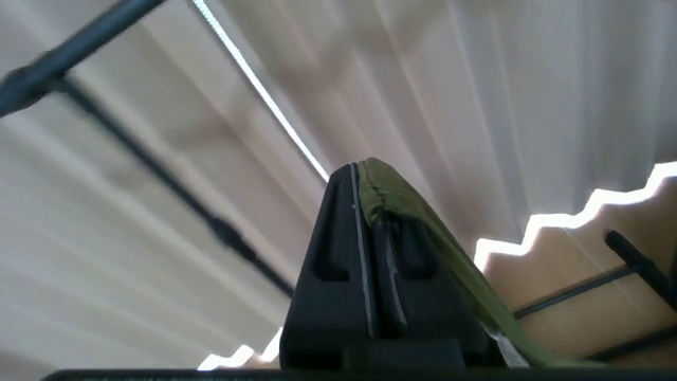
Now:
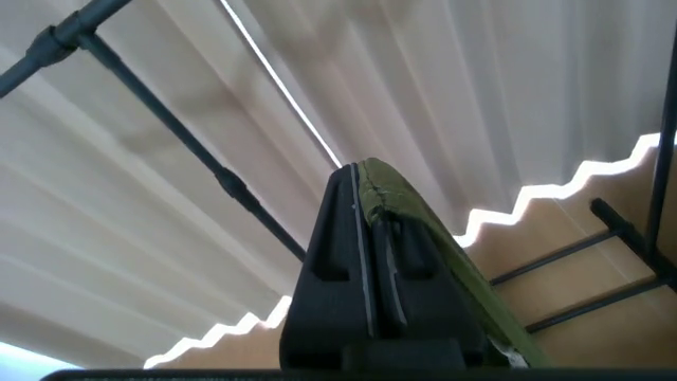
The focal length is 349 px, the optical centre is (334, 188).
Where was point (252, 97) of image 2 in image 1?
[249, 129]
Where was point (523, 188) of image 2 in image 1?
[532, 217]
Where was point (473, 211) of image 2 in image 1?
[480, 240]
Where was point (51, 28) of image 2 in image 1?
[20, 69]
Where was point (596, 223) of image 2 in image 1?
[612, 257]
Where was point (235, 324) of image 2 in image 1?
[229, 356]
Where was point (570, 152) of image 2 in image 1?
[582, 180]
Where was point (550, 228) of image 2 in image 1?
[562, 260]
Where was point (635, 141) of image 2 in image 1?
[650, 170]
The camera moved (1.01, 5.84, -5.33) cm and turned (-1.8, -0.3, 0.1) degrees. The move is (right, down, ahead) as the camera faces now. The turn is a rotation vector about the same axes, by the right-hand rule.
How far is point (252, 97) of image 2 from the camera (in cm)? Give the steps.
Match in image 1: (249, 129)
Lens distortion: small
Corrected for the turn = (249, 129) rotated by (1.8, 0.3, -0.1) degrees = (250, 118)
Disparity in y = 118 - 97 = 21 px
Pixels from centre = 118 - 188 = -70 px
Depth = (focal length × move down - pixels from centre × move ahead) / disparity = (349 × 5.84 - (-70) × (-5.33)) / 21 = (2038.16 - 373.1) / 21 = 1665.06 / 21 = 79.3 cm
